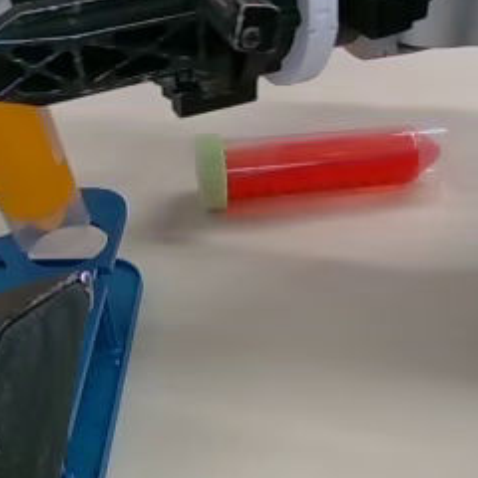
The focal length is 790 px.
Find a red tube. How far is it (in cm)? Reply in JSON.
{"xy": [315, 164], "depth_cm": 34.6}
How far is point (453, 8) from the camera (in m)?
0.265
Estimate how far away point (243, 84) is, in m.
0.244
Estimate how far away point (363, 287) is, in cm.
31.8
